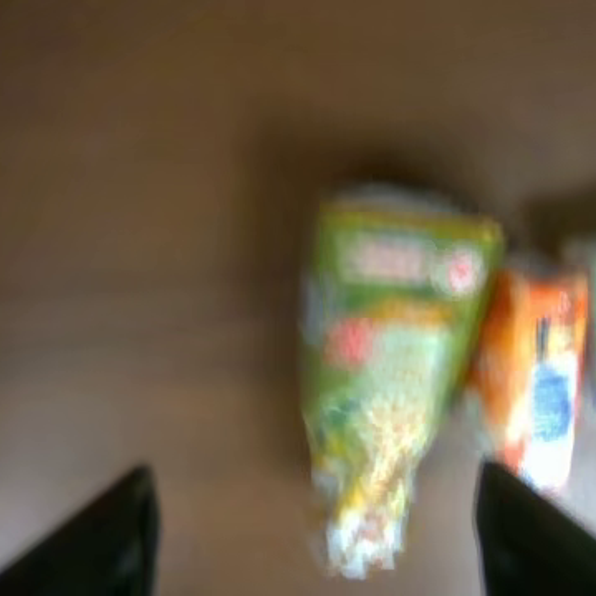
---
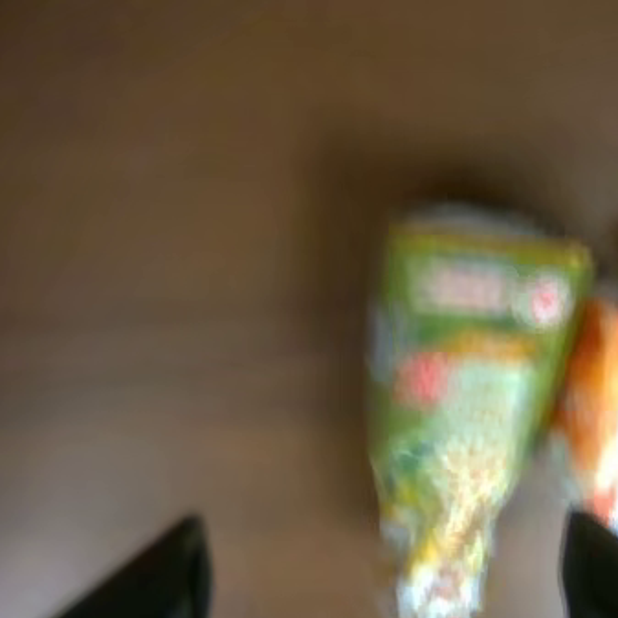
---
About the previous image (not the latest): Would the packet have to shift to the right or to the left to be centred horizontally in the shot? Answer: left
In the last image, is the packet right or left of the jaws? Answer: right
